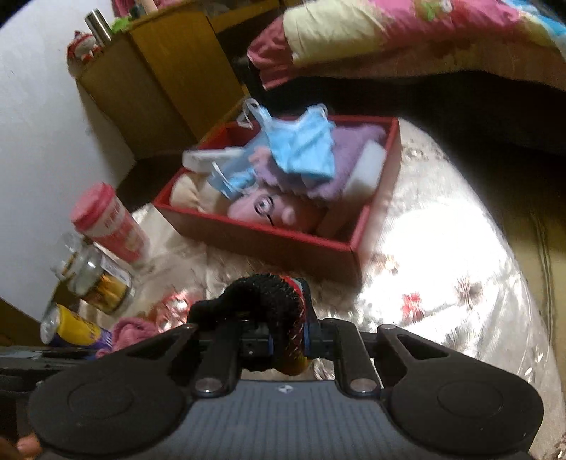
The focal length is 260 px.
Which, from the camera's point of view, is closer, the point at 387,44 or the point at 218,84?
the point at 387,44

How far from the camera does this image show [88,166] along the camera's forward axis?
82.2 centimetres

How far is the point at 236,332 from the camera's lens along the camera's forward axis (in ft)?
0.287

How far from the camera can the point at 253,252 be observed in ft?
0.938

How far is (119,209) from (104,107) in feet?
2.814

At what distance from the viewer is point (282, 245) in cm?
23.6

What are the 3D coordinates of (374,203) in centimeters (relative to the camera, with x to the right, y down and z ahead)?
(7.5, -3.7, 21.2)

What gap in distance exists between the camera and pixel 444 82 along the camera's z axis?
338 millimetres

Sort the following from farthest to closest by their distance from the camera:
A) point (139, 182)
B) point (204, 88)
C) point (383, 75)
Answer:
point (139, 182) → point (204, 88) → point (383, 75)

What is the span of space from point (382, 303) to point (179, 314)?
0.751ft

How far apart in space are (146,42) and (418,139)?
2.524 feet

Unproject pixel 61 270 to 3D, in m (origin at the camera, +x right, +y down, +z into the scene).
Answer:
(-0.278, 0.028, 0.237)

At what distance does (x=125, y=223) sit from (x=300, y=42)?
421 mm

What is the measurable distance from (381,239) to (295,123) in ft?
0.484

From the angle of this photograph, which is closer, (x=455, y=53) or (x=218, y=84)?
(x=455, y=53)

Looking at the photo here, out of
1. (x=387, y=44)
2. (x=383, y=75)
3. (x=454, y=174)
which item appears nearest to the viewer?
(x=454, y=174)

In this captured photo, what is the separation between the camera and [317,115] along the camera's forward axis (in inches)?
9.49

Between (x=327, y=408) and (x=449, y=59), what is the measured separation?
1.657 ft

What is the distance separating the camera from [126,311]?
32.3cm

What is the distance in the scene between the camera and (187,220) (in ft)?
1.000

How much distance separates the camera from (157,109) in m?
0.711

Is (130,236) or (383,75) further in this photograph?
(383,75)

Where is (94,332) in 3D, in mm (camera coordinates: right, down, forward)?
(-233, 104, 245)
